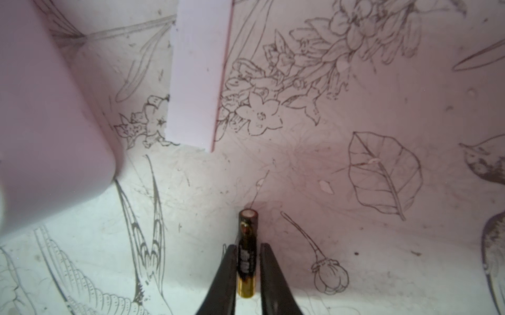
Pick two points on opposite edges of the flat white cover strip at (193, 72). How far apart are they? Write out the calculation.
True size ≈ 2.6 cm
Edge pixels: (171, 69), (223, 76)
Size in the image = sqrt((223 - 171)^2 + (76 - 69)^2) = 52 px
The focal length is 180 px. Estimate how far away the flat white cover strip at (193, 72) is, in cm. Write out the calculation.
Distance = focal length * true size / size in the image = 180 * 2.6 / 52 = 9.0 cm
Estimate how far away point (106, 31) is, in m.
0.087
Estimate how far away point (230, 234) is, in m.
0.099
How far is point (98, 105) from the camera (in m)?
0.093
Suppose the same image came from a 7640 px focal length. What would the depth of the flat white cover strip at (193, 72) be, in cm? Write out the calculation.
Distance = focal length * true size / size in the image = 7640 * 2.6 / 52 = 382.0 cm
